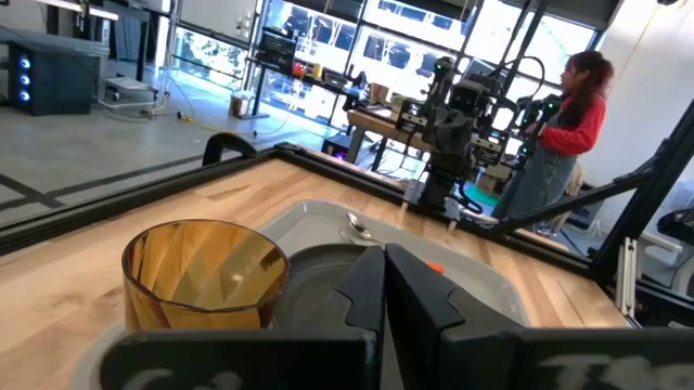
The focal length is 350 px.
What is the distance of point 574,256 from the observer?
2.428 feet

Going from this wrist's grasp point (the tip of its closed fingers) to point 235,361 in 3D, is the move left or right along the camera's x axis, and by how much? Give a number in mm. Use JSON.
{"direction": "left", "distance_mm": 22}

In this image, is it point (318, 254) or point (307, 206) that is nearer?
point (318, 254)

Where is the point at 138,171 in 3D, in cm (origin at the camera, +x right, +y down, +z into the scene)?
(-145.1, -18.5, 238.5)

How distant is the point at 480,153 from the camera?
23.10 inches

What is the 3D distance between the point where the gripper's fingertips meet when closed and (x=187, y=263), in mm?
184

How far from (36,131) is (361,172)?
2.80 m

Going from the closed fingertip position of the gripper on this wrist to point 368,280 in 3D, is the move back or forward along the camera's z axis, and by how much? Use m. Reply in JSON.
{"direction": "back", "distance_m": 0.030}

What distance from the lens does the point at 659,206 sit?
0.64 m

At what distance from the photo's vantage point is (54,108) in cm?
277.5

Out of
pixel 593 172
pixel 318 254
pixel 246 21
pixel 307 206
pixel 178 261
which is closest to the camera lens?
pixel 178 261

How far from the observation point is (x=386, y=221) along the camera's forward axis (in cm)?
60.4

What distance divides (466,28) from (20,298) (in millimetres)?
4170

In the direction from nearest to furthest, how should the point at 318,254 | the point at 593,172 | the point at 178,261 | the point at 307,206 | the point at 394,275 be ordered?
the point at 394,275, the point at 178,261, the point at 318,254, the point at 307,206, the point at 593,172

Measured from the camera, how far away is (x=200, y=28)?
4.20 metres

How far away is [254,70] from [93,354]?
4498mm

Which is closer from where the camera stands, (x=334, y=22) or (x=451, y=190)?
(x=451, y=190)

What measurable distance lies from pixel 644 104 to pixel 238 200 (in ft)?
13.96

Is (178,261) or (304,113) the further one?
(304,113)

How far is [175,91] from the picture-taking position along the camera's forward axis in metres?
4.30

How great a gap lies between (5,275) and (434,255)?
512mm

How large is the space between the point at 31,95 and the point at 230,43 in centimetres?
212.7

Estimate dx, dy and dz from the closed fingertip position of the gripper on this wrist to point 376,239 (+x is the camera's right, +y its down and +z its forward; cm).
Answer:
(3.3, 4.8, 46.4)

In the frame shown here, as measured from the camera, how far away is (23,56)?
2.54 m

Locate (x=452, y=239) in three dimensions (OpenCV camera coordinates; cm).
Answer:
(19.7, 7.9, 67.5)

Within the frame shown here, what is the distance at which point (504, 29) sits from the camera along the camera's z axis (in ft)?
11.90

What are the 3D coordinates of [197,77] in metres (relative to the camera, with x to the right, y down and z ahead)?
(-1.931, -1.538, 4.423)
